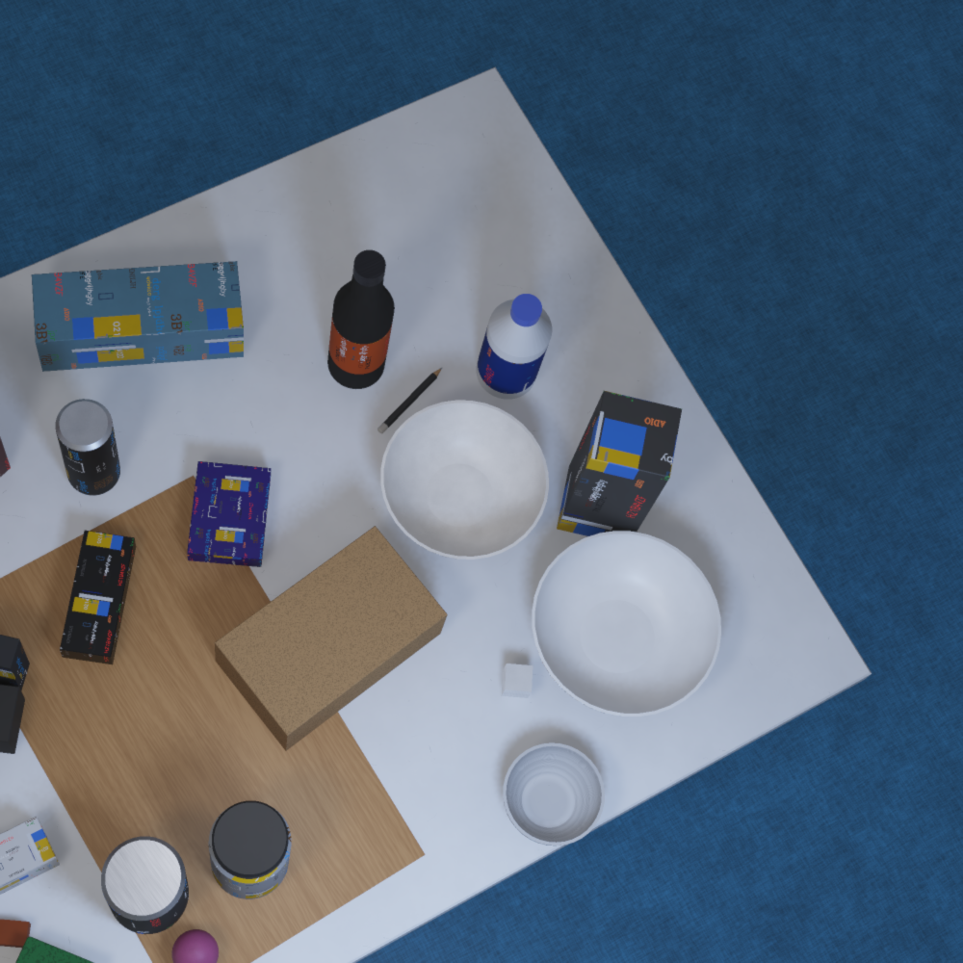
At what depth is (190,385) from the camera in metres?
1.961

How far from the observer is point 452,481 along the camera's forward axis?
1.955 m

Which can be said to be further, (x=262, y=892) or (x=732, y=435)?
(x=732, y=435)

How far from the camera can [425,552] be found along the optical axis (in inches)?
75.98

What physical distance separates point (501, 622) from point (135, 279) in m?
0.504

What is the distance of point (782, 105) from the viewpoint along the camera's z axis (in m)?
3.204

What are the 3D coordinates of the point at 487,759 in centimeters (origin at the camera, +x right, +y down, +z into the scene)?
(0.6, 27.2, 186.5)

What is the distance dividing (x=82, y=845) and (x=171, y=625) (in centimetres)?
22.8

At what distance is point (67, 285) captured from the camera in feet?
6.244

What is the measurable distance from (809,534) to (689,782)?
1.443 feet

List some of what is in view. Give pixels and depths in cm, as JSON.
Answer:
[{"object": "ball", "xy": [195, 948], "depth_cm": 173.0}, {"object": "bowl", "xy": [626, 623], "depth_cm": 192.5}]

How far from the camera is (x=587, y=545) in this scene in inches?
75.01

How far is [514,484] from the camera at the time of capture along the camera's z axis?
195.2 centimetres

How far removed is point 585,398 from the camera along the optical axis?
6.590ft

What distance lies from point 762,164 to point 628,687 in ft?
4.896

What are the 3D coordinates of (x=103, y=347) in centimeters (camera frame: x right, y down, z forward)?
(-37.9, -13.5, 191.0)

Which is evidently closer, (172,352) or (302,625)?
(302,625)
